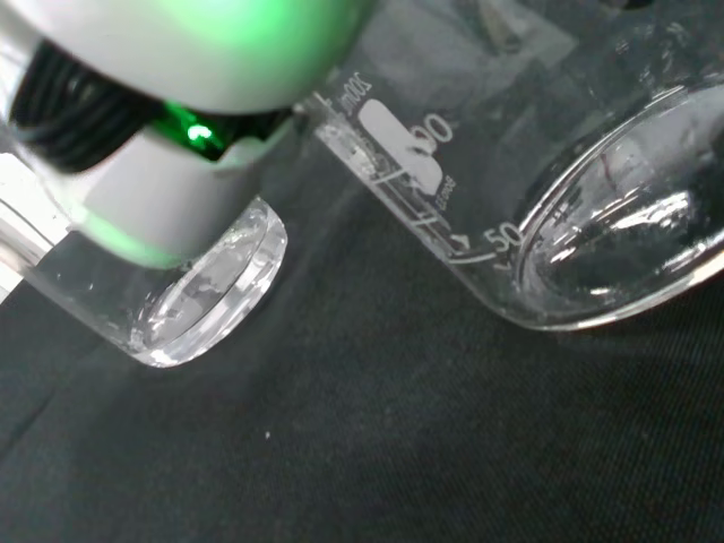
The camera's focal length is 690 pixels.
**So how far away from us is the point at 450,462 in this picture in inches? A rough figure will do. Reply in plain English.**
4 inches or so.

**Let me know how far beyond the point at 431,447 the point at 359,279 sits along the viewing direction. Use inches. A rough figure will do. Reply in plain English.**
2 inches farther.

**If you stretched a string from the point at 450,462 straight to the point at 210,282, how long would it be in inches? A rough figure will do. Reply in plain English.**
Close to 4 inches.

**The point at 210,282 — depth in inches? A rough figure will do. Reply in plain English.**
Roughly 8 inches.

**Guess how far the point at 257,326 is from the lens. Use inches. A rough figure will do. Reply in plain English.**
8 inches or so.

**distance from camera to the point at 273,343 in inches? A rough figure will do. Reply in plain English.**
It's about 7 inches away.

